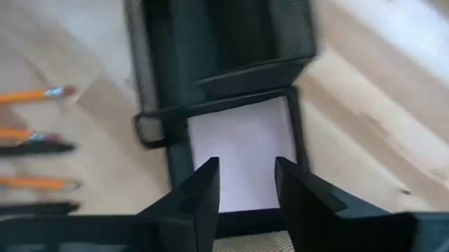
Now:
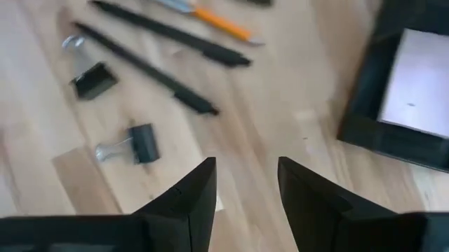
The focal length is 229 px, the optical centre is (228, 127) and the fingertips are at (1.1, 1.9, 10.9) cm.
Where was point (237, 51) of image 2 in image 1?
[65, 200]
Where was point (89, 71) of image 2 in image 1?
out of view
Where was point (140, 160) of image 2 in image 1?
out of view
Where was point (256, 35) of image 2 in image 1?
[74, 179]
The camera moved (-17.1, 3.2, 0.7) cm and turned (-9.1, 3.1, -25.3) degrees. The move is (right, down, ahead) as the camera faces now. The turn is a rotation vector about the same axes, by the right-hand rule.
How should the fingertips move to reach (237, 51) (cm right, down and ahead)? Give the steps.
Same point in image 1: (65, 200)
Lens distortion: small
Without the rotation = (65, 200) rotated by (9.1, -3.1, 25.3) degrees = (40, 84)
Parallax in x = 40 - 237 = -197 px
Pixels from centre = 40 - 228 = -188 px
Depth = (focal length * move right - pixels from centre * move ahead) / parallax = (229 * (-17.1) - (-188) * 0.7) / (-197) = (-3915.9 - (-131.6)) / (-197) = -3784.3 / (-197) = 19.2 cm
Right of the camera = (x - centre x) * depth / focal length = (237 - 228) * 19.2 / 229 = 0.8 cm
Down from the camera = (y - centre y) * depth / focal length = (51 - 127) * 19.2 / 229 = -6.4 cm
From the fingertips = (right, down, depth) - fingertips = (0.8, -6.4, 19.2) - (1.1, 1.9, 10.9) = (-0.3, -8.3, 8.3) cm
Would the fingertips close on that exact spot? no
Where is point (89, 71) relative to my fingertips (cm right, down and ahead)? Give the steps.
Same point in image 1: out of view, so can't triangulate
Estimated depth: about 19.0 cm
Right of the camera: about -11.7 cm
Down from the camera: about -4.7 cm
From the fingertips = (right, down, depth) - fingertips = (-11.7, -4.7, 19.0) - (1.1, 1.9, 10.9) = (-12.8, -6.6, 8.1) cm
Would the fingertips close on that exact spot? no
